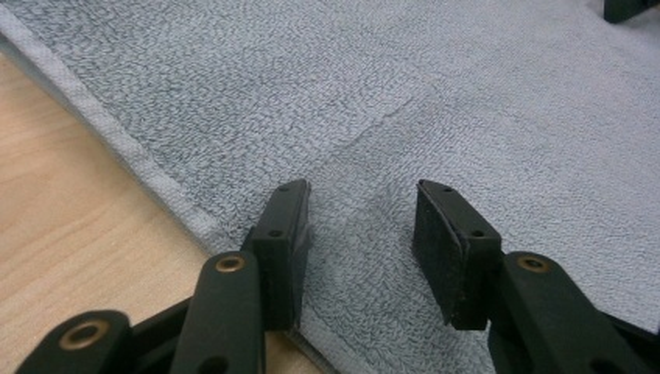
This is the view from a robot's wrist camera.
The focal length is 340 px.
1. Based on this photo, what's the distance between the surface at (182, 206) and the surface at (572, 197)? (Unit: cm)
Around 17.9 centimeters.
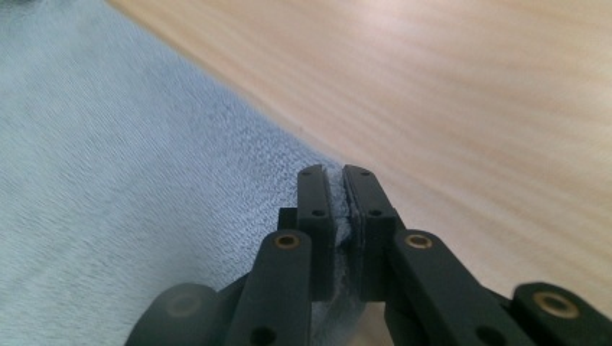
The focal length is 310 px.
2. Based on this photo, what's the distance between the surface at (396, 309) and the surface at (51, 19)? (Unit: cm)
Around 29.5 centimeters.
